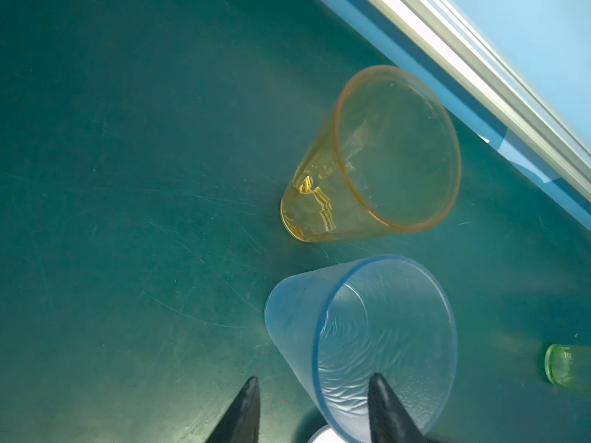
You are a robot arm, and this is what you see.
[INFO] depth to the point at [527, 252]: 37 cm.
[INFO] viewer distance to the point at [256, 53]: 27 cm.
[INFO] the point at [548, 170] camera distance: 37 cm.
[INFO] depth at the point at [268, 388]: 22 cm.
